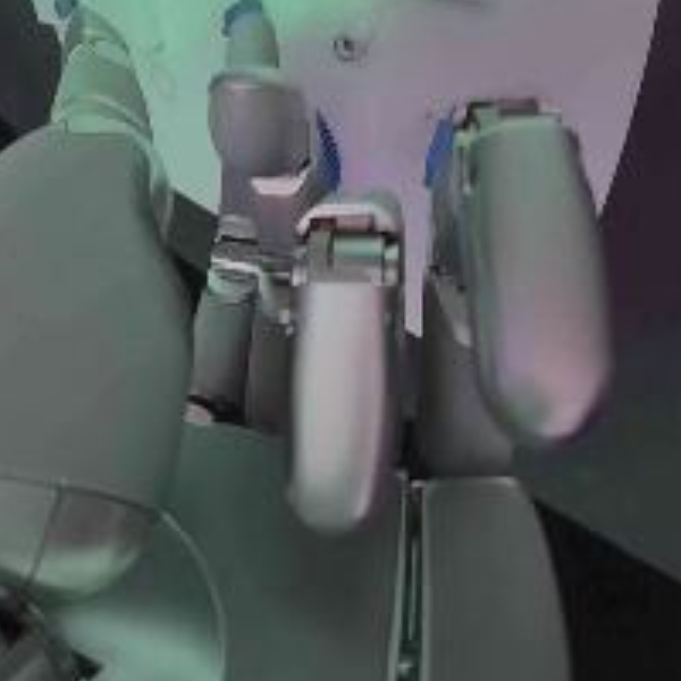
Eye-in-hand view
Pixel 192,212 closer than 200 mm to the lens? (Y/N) N
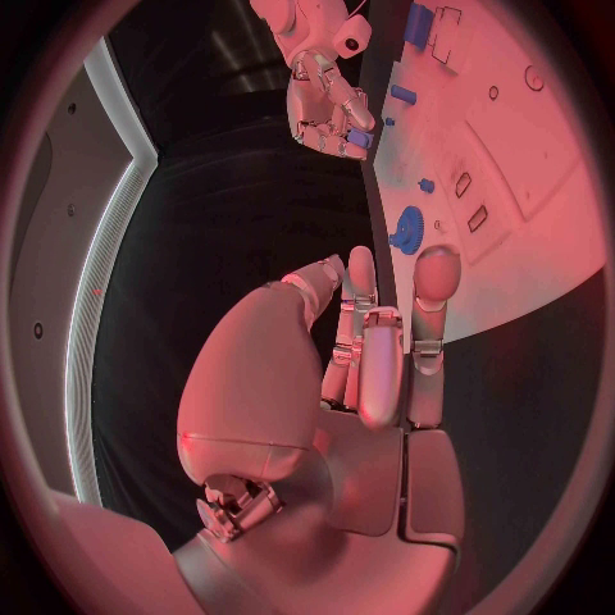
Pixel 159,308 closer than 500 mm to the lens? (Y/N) N
